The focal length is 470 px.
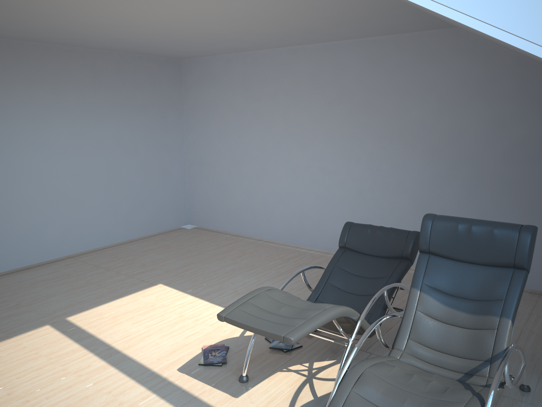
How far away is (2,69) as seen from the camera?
5.78 metres

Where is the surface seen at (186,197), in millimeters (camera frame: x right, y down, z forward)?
(-1517, -100, 8434)

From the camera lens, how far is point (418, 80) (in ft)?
18.6

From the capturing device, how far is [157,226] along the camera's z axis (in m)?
7.98

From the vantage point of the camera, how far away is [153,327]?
14.7 feet

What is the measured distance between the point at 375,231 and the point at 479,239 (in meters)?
1.24

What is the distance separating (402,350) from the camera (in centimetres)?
315

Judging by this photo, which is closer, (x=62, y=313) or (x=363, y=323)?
(x=363, y=323)

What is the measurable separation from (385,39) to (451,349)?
13.4 feet

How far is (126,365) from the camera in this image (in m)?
3.81

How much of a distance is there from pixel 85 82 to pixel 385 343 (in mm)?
5558

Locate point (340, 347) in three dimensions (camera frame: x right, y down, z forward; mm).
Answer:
(604, 1248, 4076)

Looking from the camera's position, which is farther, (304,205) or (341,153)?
(304,205)

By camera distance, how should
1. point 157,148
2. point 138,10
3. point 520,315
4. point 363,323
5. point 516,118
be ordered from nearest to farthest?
1. point 363,323
2. point 138,10
3. point 520,315
4. point 516,118
5. point 157,148

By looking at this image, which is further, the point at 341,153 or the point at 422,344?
the point at 341,153

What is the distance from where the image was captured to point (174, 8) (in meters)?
4.24

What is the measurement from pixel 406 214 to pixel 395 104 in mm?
1400

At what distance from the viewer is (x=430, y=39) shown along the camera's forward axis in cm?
550

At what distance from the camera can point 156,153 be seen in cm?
779

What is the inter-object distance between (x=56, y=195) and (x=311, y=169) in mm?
3585

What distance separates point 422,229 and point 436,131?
259 cm

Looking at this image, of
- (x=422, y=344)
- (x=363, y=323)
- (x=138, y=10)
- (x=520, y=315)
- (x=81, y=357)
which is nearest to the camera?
(x=422, y=344)

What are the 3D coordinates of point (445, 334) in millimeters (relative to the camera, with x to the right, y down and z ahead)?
(1158, 864, 3108)
